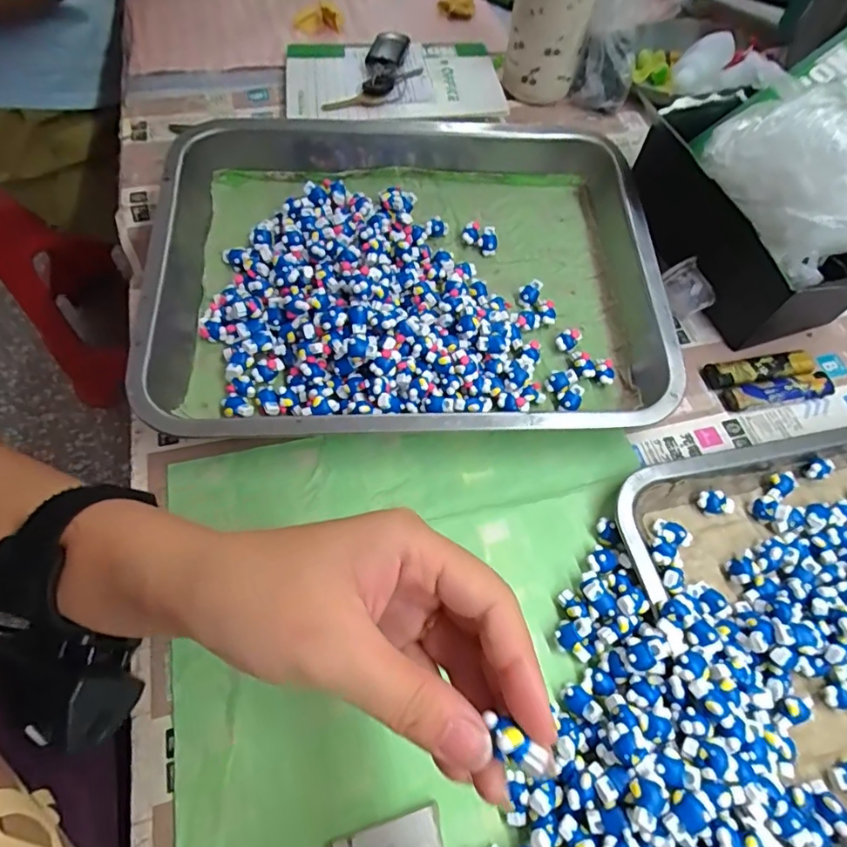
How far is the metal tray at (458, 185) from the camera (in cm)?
39.1
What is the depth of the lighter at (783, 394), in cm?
38.2
